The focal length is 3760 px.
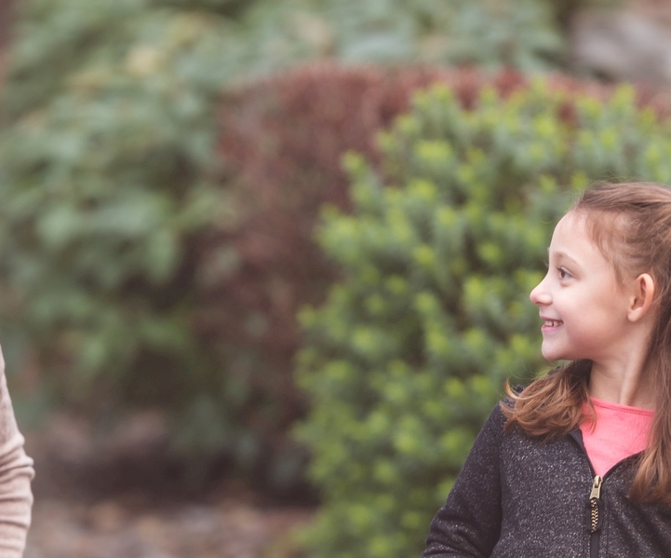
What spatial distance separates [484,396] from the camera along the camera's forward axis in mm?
7621

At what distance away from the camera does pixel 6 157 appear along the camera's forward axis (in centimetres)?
1194

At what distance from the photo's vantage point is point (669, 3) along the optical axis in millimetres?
15631

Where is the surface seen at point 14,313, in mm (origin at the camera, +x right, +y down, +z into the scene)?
(-1009, 108, 11802)

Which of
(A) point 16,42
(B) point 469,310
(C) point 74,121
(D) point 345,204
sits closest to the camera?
(B) point 469,310

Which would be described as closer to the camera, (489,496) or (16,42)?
(489,496)

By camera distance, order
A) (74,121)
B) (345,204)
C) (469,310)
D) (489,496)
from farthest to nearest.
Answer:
(74,121) > (345,204) > (469,310) > (489,496)

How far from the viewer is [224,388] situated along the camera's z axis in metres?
11.3

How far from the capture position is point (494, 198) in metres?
8.16

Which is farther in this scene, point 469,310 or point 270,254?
point 270,254

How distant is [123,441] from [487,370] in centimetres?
567

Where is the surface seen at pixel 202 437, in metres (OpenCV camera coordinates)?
(-0.40, 0.48, 11.30)

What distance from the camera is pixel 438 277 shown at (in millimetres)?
7991

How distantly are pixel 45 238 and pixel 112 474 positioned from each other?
4.85 feet

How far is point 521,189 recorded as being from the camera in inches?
321

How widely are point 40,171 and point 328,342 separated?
3.26 metres

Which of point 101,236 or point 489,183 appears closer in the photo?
point 489,183

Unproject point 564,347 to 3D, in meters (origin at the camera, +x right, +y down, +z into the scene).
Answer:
(0.31, 0.09, 5.10)

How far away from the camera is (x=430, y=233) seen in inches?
321

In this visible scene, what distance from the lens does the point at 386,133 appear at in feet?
28.7

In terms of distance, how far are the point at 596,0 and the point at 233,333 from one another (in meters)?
3.09

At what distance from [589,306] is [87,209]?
638 centimetres

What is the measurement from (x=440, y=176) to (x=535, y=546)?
10.6 ft
